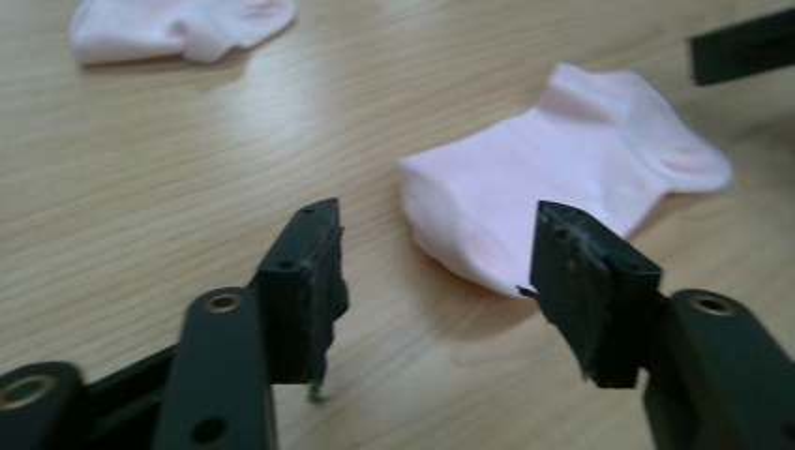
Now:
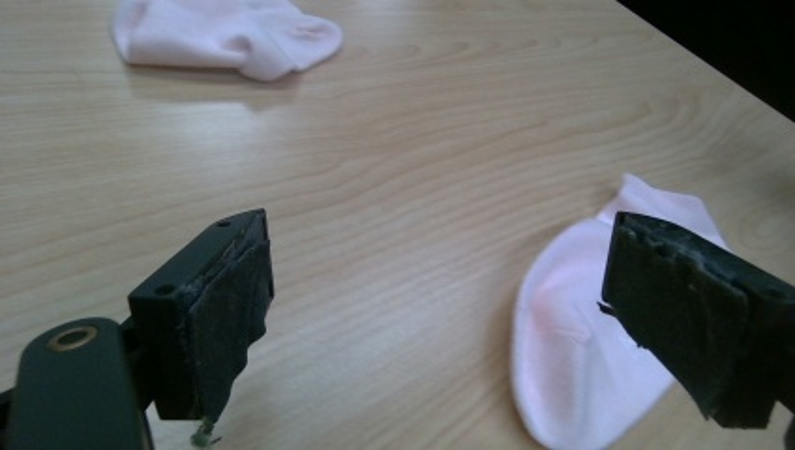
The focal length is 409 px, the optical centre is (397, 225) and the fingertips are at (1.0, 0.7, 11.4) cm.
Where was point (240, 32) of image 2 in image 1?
[179, 18]
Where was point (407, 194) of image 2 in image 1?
[346, 152]
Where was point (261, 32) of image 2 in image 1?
[201, 15]
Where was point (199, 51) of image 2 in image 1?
[140, 42]
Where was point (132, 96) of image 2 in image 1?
[82, 94]
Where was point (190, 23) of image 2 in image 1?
[131, 17]
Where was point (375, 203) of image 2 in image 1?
[309, 164]
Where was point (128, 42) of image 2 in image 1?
[75, 44]
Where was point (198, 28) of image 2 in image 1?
[140, 21]
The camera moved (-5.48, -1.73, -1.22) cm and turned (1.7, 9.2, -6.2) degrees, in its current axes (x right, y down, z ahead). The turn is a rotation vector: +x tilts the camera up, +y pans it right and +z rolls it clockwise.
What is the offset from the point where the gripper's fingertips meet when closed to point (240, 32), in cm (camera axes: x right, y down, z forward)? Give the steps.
In image 1: (179, 18)
Lens distortion: small
Without the rotation = (179, 18) rotated by (-1.7, -9.2, 6.2) degrees = (117, -15)
Disparity in x = 117 − 240 = -123 px
Pixels from centre = 117 − 397 = -280 px
Depth = (focal length × move right − pixels from centre × move ahead) / disparity = (409 × (-5.48) − (-280) × (-1.22)) / (-123) = (-2241.32 − 341.6) / (-123) = -2582.92 / (-123) = 21.0 cm
Right of the camera = (x − centre x) × depth / focal length = (240 − 397) × 21.0 / 409 = -8.1 cm
Down from the camera = (y − centre y) × depth / focal length = (32 − 225) × 21.0 / 409 = -9.9 cm
From the fingertips = (right, down, depth) − fingertips = (-8.1, -9.9, 21.0) − (1.0, 0.7, 11.4) = (-9.1, -10.6, 9.6) cm
If I closed now, would that point be between the fingertips? no
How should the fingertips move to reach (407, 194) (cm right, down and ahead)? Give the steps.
In image 1: (346, 152)
Lens distortion: small
Without the rotation = (346, 152) rotated by (-1.7, -9.2, 6.2) degrees = (286, 153)
Disparity in x = 286 − 407 = -121 px
Pixels from centre = 286 − 397 = -111 px
Depth = (focal length × move right − pixels from centre × move ahead) / disparity = (409 × (-5.48) − (-111) × (-1.22)) / (-121) = (-2241.32 − 135.42) / (-121) = -2376.74 / (-121) = 19.6 cm
Right of the camera = (x − centre x) × depth / focal length = (407 − 397) × 19.6 / 409 = 0.5 cm
Down from the camera = (y − centre y) × depth / focal length = (194 − 225) × 19.6 / 409 = -1.5 cm
From the fingertips = (right, down, depth) − fingertips = (0.5, -1.5, 19.6) − (1.0, 0.7, 11.4) = (-0.5, -2.2, 8.2) cm
If I closed now, would that point be between the fingertips? no
